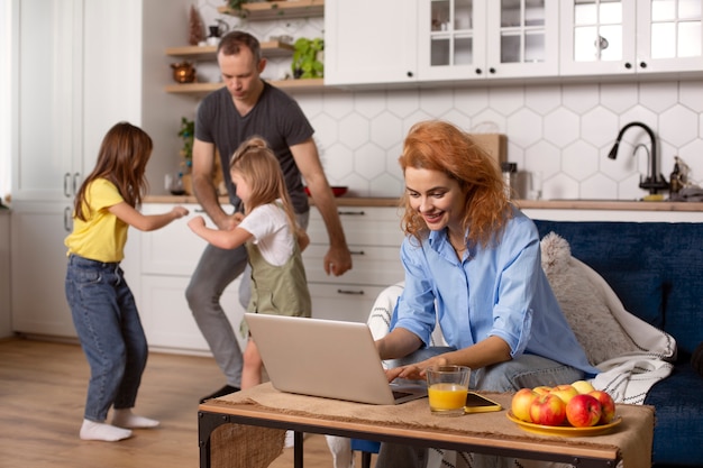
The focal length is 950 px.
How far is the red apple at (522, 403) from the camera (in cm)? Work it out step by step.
Edges: (527, 388), (520, 420)
Actual span ≈ 5.7 cm
Span in the image = √((527 − 520)² + (420 − 388)²) = 33 px
Depth = focal length × actual span / span in the image = 950 × 5.7 / 33 = 164.1 cm
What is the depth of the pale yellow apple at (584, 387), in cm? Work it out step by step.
Edges: (572, 386), (593, 385)
Actual span ≈ 3.8 cm
Span in the image = √((593 − 572)² + (386 − 385)²) = 21 px
Depth = focal length × actual span / span in the image = 950 × 3.8 / 21 = 171.9 cm
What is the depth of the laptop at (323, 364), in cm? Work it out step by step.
Edges: (244, 316), (424, 395)
Actual span ≈ 37.7 cm
Span in the image = √((424 − 244)² + (395 − 316)²) = 197 px
Depth = focal length × actual span / span in the image = 950 × 37.7 / 197 = 181.8 cm
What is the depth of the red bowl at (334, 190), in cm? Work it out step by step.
Edges: (304, 191), (348, 191)
Actual span ≈ 22.2 cm
Span in the image = 348 − 304 = 44 px
Depth = focal length × actual span / span in the image = 950 × 22.2 / 44 = 479.3 cm
